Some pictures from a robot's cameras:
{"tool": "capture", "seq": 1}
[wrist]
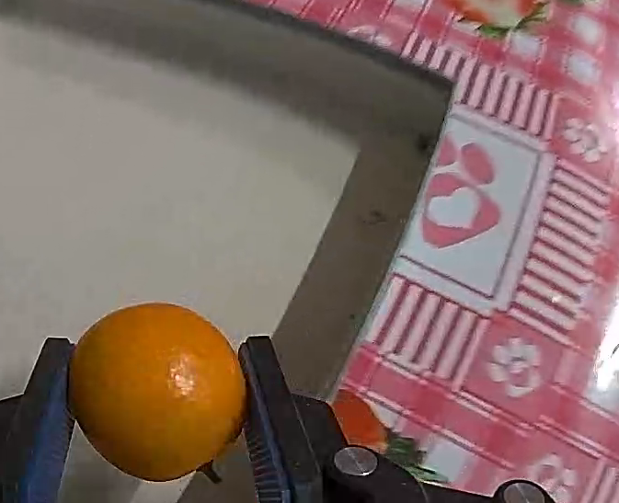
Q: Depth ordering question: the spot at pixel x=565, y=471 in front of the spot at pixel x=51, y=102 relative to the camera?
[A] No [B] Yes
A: B
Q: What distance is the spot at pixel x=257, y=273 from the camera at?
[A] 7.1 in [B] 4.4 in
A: A
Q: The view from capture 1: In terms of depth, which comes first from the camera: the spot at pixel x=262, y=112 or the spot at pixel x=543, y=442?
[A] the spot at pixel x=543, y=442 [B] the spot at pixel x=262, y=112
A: A
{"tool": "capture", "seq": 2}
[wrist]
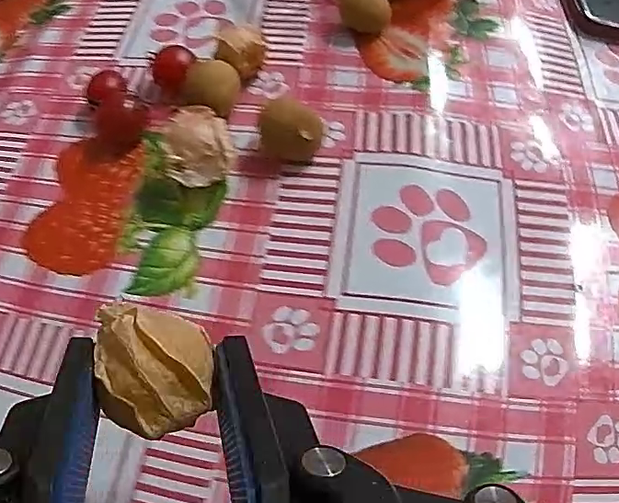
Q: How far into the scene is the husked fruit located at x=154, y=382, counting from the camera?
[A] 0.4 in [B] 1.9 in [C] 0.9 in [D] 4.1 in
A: D
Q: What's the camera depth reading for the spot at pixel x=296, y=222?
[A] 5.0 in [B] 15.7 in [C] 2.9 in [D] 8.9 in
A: D
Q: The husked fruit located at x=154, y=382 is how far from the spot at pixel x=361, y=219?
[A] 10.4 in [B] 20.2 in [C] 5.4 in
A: C
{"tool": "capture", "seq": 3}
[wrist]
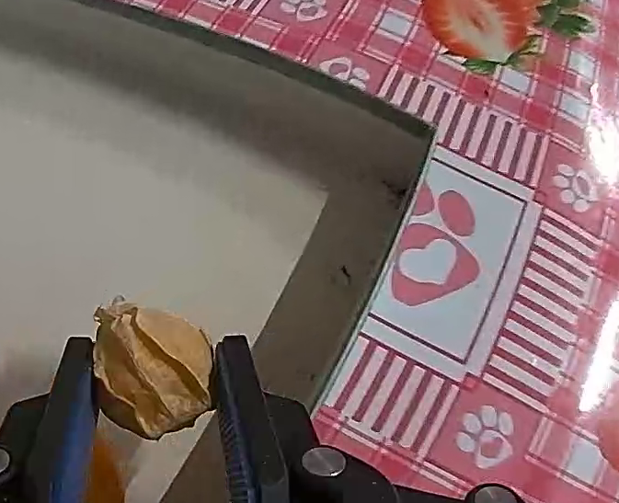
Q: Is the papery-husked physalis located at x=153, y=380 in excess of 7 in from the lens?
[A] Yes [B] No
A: B
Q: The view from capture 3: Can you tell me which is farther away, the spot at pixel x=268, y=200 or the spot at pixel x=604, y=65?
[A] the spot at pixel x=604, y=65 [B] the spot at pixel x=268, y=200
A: A
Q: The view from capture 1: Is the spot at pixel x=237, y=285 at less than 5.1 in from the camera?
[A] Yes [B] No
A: B
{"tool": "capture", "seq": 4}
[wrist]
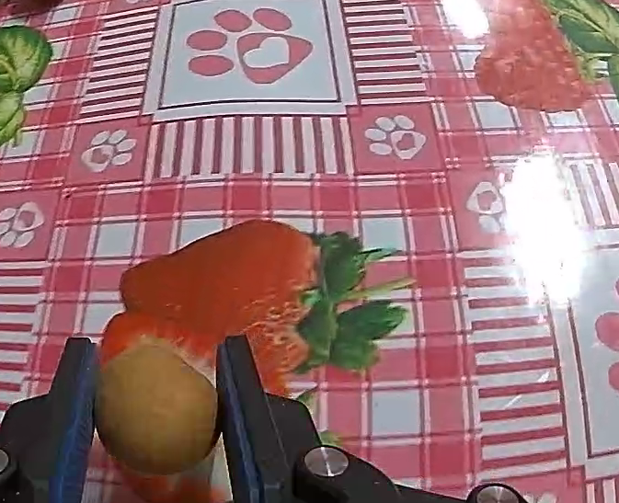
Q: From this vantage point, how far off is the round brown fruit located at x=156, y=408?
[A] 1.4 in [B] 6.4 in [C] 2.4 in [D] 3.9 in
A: D
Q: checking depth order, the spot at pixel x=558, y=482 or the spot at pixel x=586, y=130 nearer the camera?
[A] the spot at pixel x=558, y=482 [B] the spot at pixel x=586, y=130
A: A
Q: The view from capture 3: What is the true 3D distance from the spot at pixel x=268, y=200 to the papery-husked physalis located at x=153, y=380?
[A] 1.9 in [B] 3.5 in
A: B
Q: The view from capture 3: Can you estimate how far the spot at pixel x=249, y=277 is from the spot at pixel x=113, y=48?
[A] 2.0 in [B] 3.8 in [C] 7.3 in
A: B
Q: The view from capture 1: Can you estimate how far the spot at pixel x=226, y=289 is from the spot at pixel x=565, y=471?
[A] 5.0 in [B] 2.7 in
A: A
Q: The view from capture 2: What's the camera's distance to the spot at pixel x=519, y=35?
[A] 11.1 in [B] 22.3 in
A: A
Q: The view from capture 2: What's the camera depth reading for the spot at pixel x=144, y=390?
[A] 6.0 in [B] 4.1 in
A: B
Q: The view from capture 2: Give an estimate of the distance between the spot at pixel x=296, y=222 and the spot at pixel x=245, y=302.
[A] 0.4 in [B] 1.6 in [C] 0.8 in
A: B
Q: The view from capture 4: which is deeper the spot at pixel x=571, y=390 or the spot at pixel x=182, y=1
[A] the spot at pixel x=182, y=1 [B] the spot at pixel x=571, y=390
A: A
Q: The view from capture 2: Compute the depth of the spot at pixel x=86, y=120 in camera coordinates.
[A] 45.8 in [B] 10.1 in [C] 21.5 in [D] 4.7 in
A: B
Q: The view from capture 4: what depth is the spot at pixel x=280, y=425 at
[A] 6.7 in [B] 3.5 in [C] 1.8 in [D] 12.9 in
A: B
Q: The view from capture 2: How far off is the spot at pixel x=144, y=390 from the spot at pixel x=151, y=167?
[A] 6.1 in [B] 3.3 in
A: A
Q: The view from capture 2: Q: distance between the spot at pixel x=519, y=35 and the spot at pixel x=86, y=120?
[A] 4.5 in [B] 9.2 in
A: B
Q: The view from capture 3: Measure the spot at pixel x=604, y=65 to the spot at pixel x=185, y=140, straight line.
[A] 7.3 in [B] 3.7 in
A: A
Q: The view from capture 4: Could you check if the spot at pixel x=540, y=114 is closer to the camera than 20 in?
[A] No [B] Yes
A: B
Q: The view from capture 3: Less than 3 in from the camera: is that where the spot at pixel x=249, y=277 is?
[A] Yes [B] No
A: B
